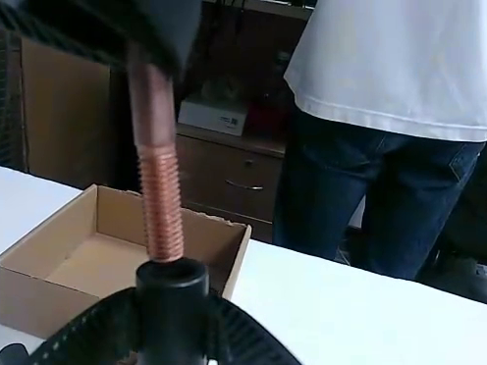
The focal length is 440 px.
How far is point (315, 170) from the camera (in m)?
0.759
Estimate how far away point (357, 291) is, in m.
0.425
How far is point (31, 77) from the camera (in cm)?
104.8
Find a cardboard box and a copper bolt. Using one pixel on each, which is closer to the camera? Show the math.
Cardboard box: at (82, 255), depth ≈ 40.0 cm
Copper bolt: at (150, 85), depth ≈ 10.6 cm
Compare the depths: 10.6 < 40.0
Closer: copper bolt
